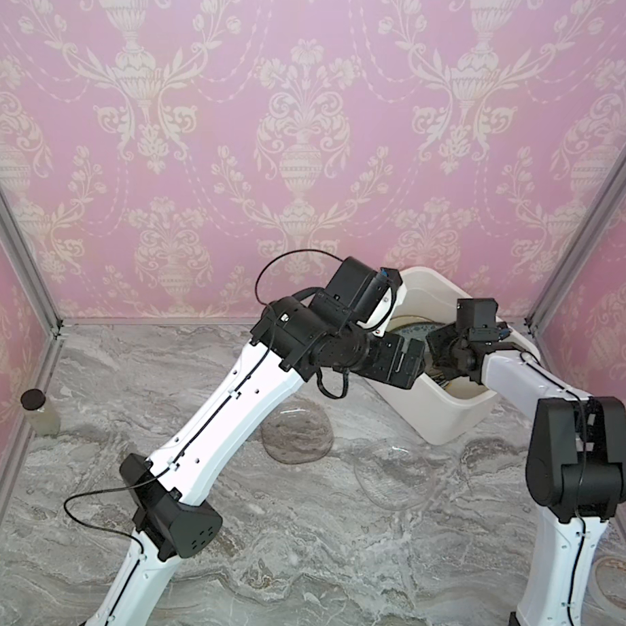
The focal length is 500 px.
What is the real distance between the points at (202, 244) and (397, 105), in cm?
47.0
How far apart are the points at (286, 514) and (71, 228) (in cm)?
73.7
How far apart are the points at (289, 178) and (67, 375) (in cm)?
64.4
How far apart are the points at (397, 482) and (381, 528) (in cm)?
10.0
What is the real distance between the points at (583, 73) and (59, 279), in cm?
110.7
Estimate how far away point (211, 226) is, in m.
1.066
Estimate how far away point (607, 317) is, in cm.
103.2
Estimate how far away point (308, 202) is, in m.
1.024
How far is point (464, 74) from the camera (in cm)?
83.8
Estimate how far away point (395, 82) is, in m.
0.850
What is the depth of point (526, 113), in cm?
88.3
